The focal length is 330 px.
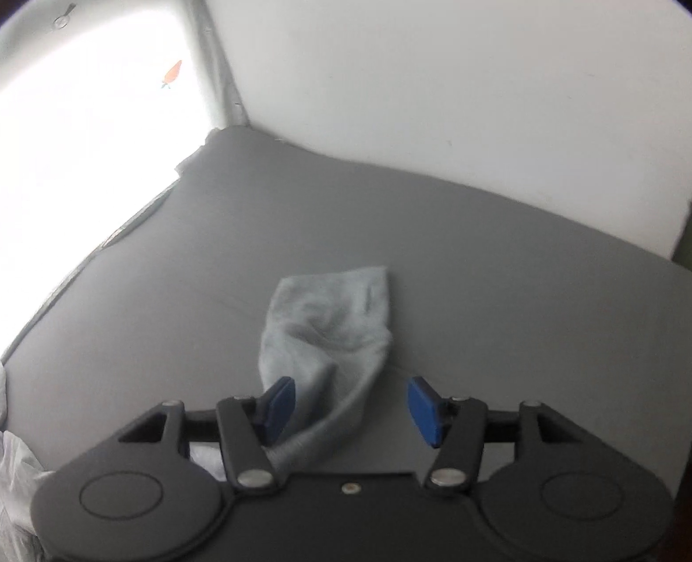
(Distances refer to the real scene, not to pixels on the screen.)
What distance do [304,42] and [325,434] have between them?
44.6 cm

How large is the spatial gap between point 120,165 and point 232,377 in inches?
19.33

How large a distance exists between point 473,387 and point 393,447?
6.2 cm

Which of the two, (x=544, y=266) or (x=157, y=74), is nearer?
(x=544, y=266)

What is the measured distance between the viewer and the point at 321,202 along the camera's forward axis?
38.0 centimetres

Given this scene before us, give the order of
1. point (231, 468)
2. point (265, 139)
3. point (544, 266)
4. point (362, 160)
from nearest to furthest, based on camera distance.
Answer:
point (231, 468)
point (544, 266)
point (362, 160)
point (265, 139)

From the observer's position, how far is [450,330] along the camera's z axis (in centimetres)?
21.9

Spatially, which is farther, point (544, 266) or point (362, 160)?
point (362, 160)

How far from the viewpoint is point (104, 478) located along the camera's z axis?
0.04m

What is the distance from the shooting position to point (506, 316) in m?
0.21

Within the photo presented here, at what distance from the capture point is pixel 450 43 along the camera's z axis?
243mm

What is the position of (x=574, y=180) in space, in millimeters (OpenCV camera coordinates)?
(216, -100, 250)

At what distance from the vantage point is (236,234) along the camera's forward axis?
37.9cm

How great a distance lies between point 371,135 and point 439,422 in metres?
0.38

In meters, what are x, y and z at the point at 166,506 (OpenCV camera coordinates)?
(-0.032, 0.038, 0.041)

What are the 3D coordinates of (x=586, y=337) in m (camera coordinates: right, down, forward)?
(0.169, 0.037, 0.184)

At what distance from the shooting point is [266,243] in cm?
34.9

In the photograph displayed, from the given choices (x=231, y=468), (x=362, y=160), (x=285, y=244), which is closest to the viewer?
(x=231, y=468)

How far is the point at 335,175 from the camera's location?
1.381 ft

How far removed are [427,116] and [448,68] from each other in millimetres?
66

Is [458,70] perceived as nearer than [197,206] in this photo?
Yes

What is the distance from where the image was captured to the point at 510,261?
0.819 ft

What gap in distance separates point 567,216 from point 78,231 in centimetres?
73.4
